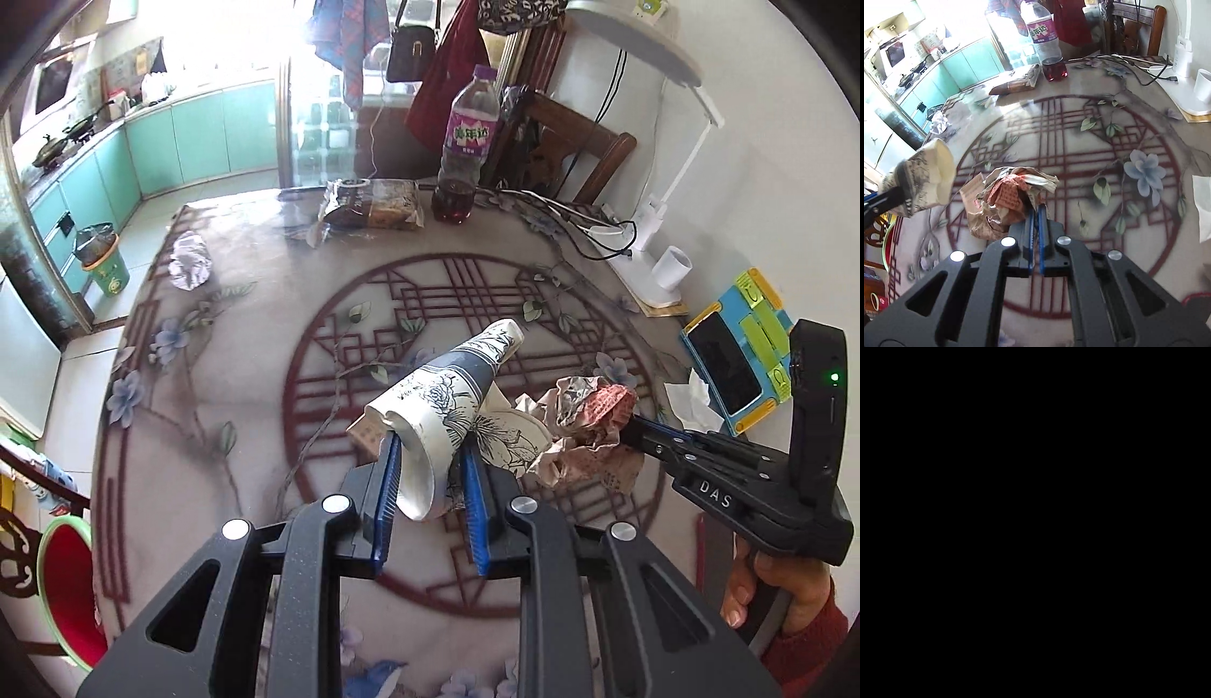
**How long would a straight line from the crushed paper cup seen at (446,398) to the white cup seen at (668,269) be?**
55.8 centimeters

**How far from the camera would you say the white cup seen at (668,269) is?**
45.0 centimeters

**Tell me the distance from the camera to the soda bottle seen at (464,155).**
37.8 centimeters

**Tell me the distance from the viewpoint to the snack packet seen at (372,203).**
41.7 centimeters

